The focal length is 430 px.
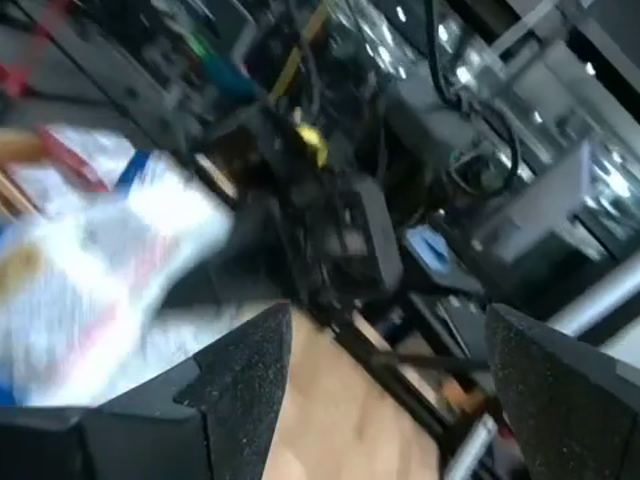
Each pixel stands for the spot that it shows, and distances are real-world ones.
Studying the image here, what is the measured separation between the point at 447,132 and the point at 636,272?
3.394m

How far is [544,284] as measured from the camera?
329.9 cm

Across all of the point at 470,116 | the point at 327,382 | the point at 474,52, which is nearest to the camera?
the point at 470,116

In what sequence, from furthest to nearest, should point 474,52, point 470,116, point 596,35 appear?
point 474,52 → point 596,35 → point 470,116

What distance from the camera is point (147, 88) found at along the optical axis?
308.3 centimetres

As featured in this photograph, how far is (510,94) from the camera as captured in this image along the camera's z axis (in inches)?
122.60

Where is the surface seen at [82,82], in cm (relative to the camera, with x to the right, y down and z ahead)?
(-135.2, -90.1, 253.7)

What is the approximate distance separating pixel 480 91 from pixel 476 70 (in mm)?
154

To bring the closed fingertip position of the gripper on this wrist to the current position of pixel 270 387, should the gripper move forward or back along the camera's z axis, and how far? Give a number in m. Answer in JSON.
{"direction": "back", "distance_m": 0.021}

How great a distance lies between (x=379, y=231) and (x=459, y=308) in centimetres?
109.0

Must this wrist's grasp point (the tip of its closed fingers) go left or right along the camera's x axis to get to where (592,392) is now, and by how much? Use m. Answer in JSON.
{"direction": "right", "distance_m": 0.024}

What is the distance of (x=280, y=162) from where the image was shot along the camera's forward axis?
0.263 meters

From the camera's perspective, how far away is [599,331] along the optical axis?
9.640 ft

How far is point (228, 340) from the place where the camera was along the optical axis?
8.3 centimetres

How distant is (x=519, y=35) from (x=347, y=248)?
327.0 cm

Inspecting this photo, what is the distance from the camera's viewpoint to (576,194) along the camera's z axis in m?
1.201

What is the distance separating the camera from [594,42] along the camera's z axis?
8.690 feet

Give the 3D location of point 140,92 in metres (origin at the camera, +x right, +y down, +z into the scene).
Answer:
(-1.199, -0.989, 2.972)

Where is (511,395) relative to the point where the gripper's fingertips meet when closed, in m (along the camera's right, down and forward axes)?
(0.023, 0.013, -0.020)

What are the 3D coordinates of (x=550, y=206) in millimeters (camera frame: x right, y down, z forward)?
(651, -96, 1178)

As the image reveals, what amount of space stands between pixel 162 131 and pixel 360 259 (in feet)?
9.554

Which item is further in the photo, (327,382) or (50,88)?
(50,88)

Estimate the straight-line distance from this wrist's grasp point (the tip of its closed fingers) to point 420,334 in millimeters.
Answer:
1065

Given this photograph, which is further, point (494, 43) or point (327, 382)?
point (494, 43)

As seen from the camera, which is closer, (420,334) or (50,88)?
(420,334)

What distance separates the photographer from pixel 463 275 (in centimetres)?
143.0

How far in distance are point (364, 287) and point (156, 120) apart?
2.955 meters
